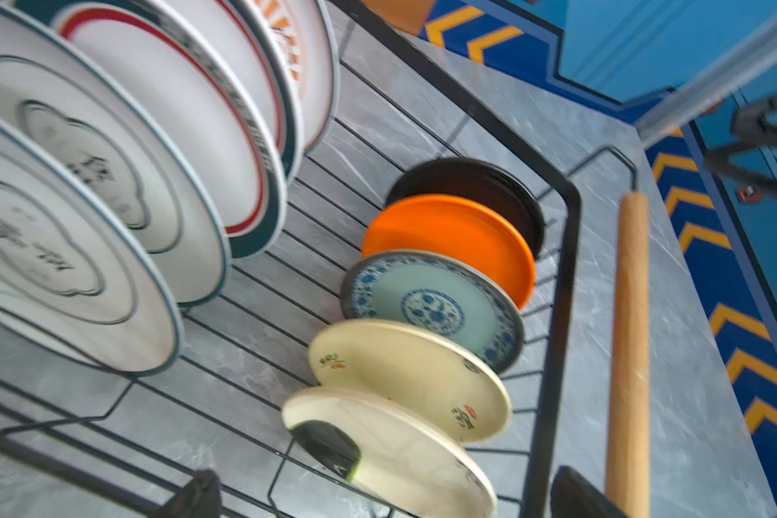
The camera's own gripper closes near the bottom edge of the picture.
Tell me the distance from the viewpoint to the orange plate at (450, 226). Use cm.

27.5cm

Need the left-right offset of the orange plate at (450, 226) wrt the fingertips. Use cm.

right 5.3cm

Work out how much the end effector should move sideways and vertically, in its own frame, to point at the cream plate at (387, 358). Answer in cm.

right 0.3cm and down 7.0cm

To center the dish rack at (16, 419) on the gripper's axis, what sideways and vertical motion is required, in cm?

left 24.0cm and down 8.6cm

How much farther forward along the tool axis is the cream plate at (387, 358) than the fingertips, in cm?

14.7cm

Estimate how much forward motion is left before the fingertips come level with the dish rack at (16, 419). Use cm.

11.0cm

